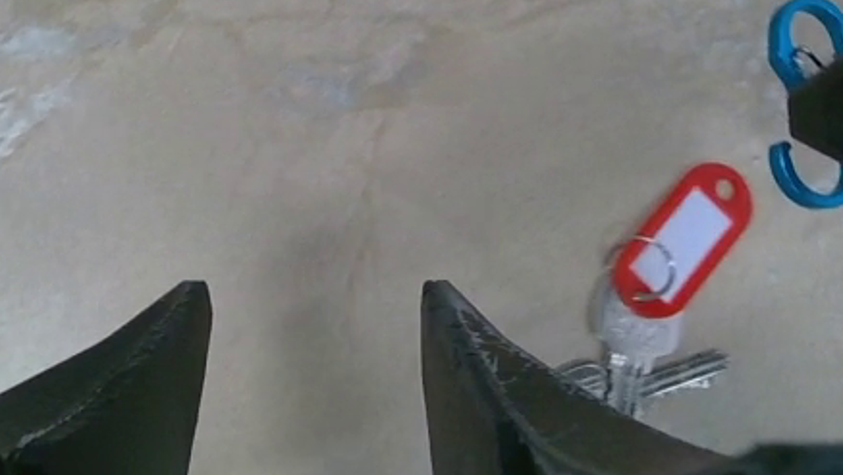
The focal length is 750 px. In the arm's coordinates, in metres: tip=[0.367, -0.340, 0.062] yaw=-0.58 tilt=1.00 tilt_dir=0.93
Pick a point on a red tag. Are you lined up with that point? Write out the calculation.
Red tag: pixel (695, 226)
Going straight down, the gripper lands at: (305, 301)
Error right in the picture ≈ 0.104 m
Error up in the picture ≈ 0.019 m
Picture right, in the arm's axes = (cos(yaw), sin(yaw)) = (cos(-0.58), sin(-0.58)) = (0.836, -0.548)
Picture up, in the arm's axes = (-sin(yaw), cos(yaw)) = (0.548, 0.836)
Move = error right × picture right + error up × picture up = 0.104 × (0.836, -0.548) + 0.019 × (0.548, 0.836) = (0.097, -0.041) m
Target = tip + move = (0.367, -0.340) + (0.097, -0.041) = (0.464, -0.381) m
Distance to move = √(0.097² + (-0.041)²) = 0.105 m
Lined up (within 0.02 m)? 0.105 ≥ 0.02, so no
